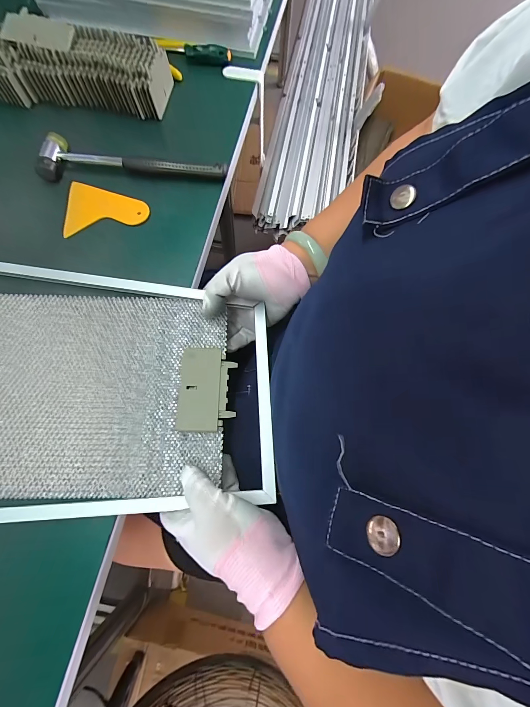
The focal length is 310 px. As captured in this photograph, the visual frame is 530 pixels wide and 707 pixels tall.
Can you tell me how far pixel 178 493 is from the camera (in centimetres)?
27.9

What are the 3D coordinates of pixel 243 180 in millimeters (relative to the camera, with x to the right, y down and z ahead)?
(-95, -752, 1330)

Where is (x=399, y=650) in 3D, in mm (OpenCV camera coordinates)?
(49, 109, 113)

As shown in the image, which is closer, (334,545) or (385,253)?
(334,545)

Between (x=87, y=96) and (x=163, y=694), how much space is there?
967 mm

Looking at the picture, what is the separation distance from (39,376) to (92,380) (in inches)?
2.15

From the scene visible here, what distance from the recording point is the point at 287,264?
30.7 centimetres

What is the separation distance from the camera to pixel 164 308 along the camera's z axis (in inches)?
13.36

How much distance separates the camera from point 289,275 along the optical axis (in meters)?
0.309

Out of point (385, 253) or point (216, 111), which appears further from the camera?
point (216, 111)

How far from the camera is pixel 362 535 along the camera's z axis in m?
0.133

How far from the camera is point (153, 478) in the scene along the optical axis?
28.5 cm

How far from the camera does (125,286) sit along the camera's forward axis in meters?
0.341

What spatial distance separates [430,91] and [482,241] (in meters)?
1.052

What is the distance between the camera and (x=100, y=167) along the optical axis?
401 millimetres

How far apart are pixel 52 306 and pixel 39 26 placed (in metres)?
0.387

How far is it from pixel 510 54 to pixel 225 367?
0.302 m

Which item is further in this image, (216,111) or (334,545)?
(216,111)

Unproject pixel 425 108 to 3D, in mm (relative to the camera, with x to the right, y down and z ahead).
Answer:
(463, -705, 883)

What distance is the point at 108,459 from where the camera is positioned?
0.287 m

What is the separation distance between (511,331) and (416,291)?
43 mm

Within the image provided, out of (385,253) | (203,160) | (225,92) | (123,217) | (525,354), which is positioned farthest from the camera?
(203,160)

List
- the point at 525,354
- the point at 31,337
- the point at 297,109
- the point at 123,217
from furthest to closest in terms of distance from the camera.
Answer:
the point at 297,109, the point at 123,217, the point at 31,337, the point at 525,354
